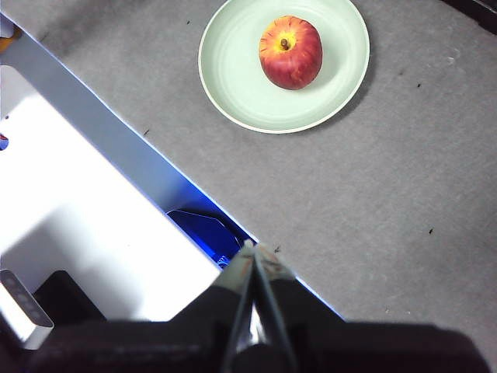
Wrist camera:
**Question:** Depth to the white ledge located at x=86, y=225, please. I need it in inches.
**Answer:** I'd say 16.5 in.

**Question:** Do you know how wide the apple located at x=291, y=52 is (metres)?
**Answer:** 0.068 m

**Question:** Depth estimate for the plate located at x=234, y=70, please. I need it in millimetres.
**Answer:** Approximately 440 mm.

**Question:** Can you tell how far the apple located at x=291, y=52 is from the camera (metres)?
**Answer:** 0.363 m from the camera.

